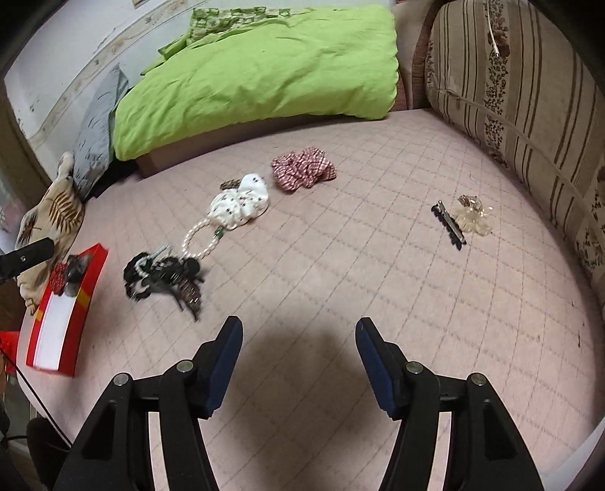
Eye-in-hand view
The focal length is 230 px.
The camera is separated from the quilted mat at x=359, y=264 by 8 inches.
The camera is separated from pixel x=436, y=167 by 11 inches.
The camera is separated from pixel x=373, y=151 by 13 inches.
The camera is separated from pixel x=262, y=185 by 11 inches.
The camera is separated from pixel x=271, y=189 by 13 inches.
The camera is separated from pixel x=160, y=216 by 14 inches.
